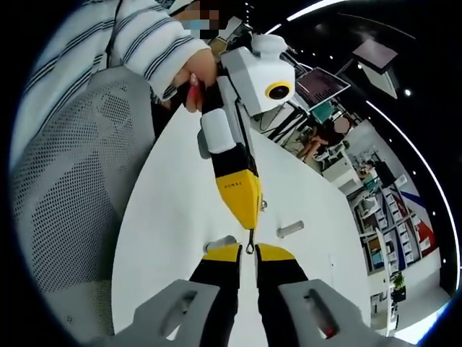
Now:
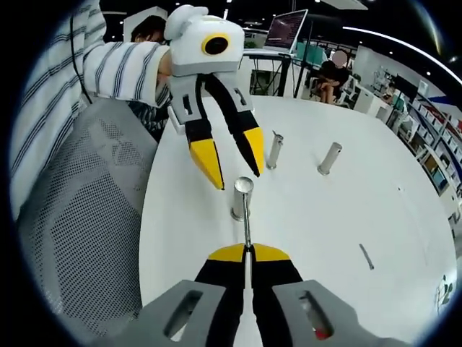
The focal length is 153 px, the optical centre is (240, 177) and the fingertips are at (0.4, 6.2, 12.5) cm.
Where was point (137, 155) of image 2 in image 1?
[132, 146]
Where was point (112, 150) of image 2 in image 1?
[111, 130]
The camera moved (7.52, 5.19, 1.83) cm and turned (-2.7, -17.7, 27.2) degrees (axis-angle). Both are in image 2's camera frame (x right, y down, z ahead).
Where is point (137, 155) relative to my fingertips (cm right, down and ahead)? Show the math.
In image 1: (132, 146)
Lens distortion: large, but it mostly cancels out here
Corrected for the turn = (132, 146) rotated by (2.7, 17.7, -27.2) degrees = (187, 179)
Shift in x = 187 − 137 = 50 px
Pixels from centre = 187 − 240 = -53 px
Depth = (focal length × move right − pixels from centre × move ahead) ÷ shift = (153 × 7.52 − (-53) × 1.83) ÷ 50 = (1150.56 − (-96.99)) ÷ 50 = 1247.55 ÷ 50 = 25.0 cm
Right of the camera ≈ -20.3 cm
Down from the camera ≈ -4.2 cm
From the fingertips = (right, down, depth) − fingertips = (-20.3, -4.2, 25.0) − (0.4, 6.2, 12.5) = (-20.7, -10.4, 12.5) cm
Between the fingers? no
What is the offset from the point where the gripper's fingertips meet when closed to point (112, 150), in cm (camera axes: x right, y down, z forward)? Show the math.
In image 1: (111, 130)
Lens distortion: too large to triangulate
Estimated depth ≈ 19.2 cm
Right of the camera ≈ -22.0 cm
Down from the camera ≈ -4.7 cm
From the fingertips = (right, down, depth) − fingertips = (-22.0, -4.7, 19.2) − (0.4, 6.2, 12.5) = (-22.4, -10.9, 6.7) cm
Between the fingers? no
